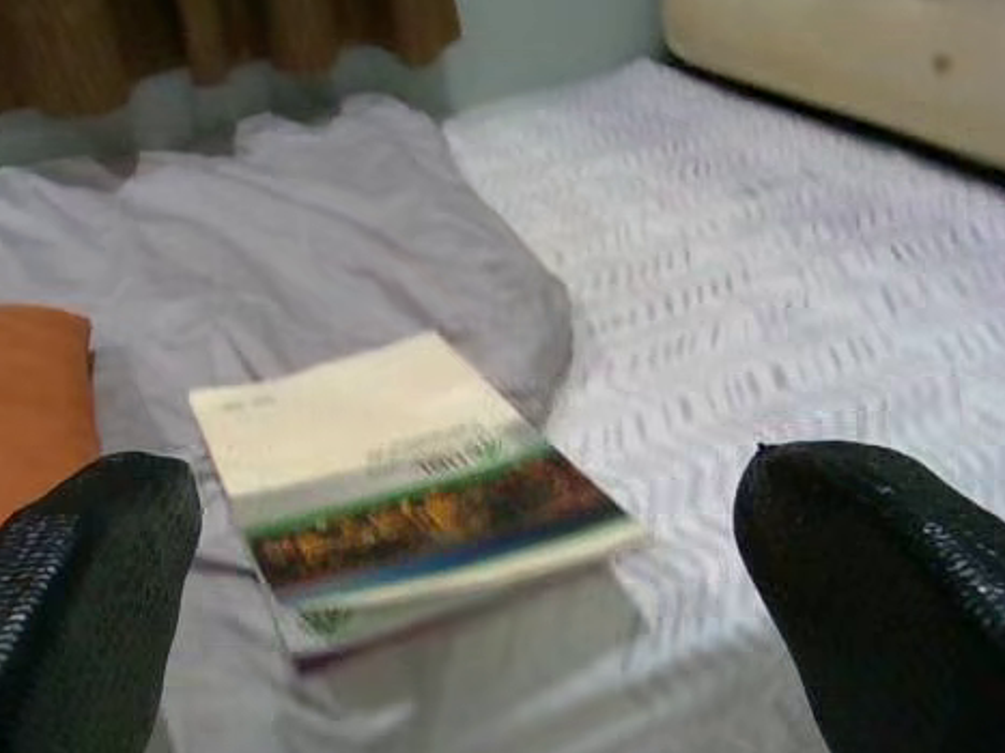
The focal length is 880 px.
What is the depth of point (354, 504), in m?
0.51
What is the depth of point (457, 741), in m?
0.47
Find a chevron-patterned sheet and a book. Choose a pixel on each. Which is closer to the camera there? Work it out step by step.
Chevron-patterned sheet: pixel (780, 276), depth: about 76.7 cm
Book: pixel (392, 487), depth: about 52.2 cm
Compare the depths: 52.2 < 76.7
Closer to the camera: book
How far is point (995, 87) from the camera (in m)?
0.82
